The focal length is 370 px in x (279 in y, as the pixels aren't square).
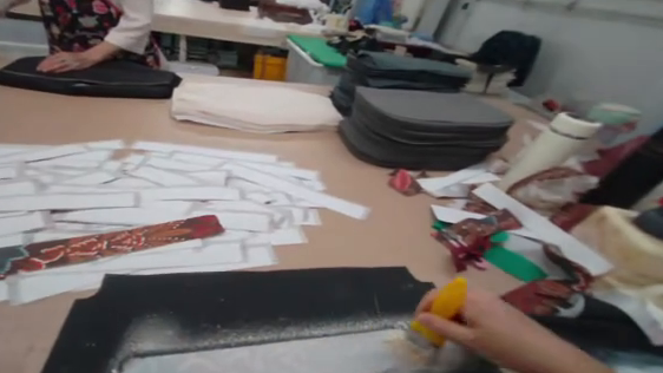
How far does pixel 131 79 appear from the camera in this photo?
2.915 ft

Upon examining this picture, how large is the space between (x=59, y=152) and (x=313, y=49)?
5.659 feet

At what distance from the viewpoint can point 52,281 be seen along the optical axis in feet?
1.198

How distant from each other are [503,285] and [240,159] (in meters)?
0.489

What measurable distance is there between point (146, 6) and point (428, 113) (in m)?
0.843

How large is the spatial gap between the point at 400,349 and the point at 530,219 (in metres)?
0.396

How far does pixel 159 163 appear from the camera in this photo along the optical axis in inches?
24.31

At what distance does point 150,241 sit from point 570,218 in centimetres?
67.9

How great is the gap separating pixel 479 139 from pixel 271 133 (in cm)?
43.0

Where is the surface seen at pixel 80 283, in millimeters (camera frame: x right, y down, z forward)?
(-272, 140, 373)

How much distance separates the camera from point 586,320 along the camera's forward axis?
490mm

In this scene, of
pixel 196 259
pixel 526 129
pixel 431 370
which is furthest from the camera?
pixel 526 129

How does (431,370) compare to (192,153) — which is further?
(192,153)

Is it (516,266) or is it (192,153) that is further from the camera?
(192,153)

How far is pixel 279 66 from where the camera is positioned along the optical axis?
2.504 metres

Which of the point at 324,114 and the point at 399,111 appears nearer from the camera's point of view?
the point at 399,111

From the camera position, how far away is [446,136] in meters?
0.748

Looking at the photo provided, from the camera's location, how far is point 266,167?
67.1 centimetres

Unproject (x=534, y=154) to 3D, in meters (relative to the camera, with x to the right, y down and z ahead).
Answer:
(0.363, -0.079, 0.729)

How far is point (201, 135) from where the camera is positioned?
0.745 metres

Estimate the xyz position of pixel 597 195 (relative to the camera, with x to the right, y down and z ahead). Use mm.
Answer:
(471, 18, 742)

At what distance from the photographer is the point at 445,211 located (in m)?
0.662

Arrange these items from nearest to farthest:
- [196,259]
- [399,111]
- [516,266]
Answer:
[196,259], [516,266], [399,111]
